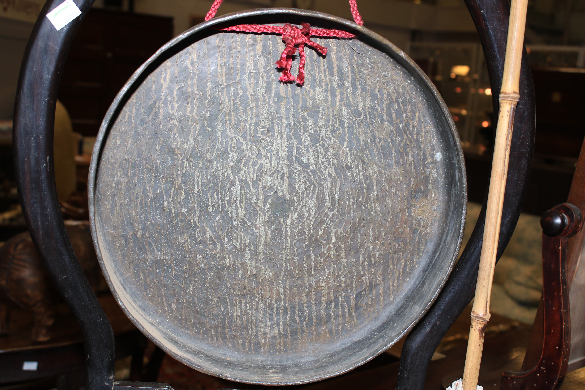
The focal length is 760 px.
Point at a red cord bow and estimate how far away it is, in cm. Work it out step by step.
Location: (290, 49)
Opposite edges: (288, 81), (303, 23)
Size in the image = sqrt((303 - 288)**2 + (81 - 23)**2) = 60 px
Real size ~ 6.6 cm
Distance = focal length * real size / size in the image = 760 * 6.6 / 60 = 83.6 cm
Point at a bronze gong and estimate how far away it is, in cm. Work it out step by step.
Location: (276, 201)
Opposite edges: (92, 218), (463, 183)
Size in the image = sqrt((463 - 92)**2 + (218 - 183)**2) = 373 px
Real size ~ 44.2 cm
Distance = focal length * real size / size in the image = 760 * 44.2 / 373 = 90.1 cm
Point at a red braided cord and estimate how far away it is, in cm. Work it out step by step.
Location: (282, 29)
Opposite edges: (221, 29), (354, 35)
Size in the image = sqrt((354 - 221)**2 + (35 - 29)**2) = 133 px
Real size ~ 14.7 cm
Distance = focal length * real size / size in the image = 760 * 14.7 / 133 = 84.0 cm
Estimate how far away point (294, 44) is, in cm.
82.3
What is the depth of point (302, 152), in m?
0.90
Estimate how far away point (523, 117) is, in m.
0.87
